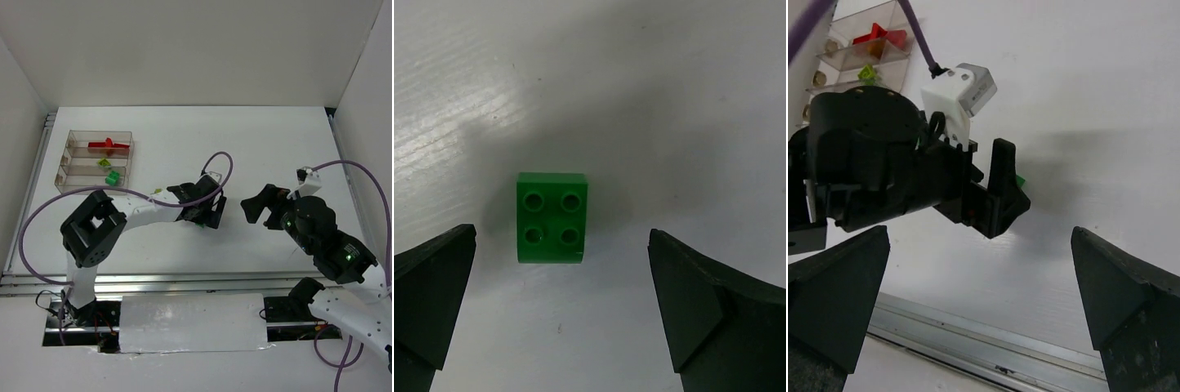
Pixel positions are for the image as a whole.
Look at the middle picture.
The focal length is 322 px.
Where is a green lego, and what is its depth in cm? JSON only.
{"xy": [551, 218], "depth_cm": 14.4}
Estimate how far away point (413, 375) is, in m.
0.095
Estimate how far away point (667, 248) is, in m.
0.118
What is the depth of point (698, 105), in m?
0.152
